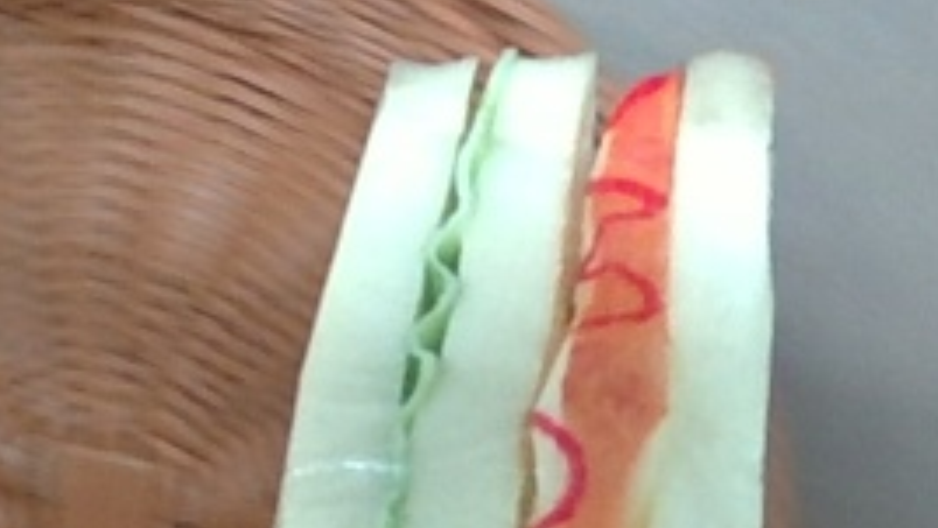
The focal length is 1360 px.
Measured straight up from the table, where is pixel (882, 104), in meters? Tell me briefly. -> Pixel (882, 104) is 0.000 m above the table.
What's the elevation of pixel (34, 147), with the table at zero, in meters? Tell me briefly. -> Pixel (34, 147) is 0.015 m above the table.
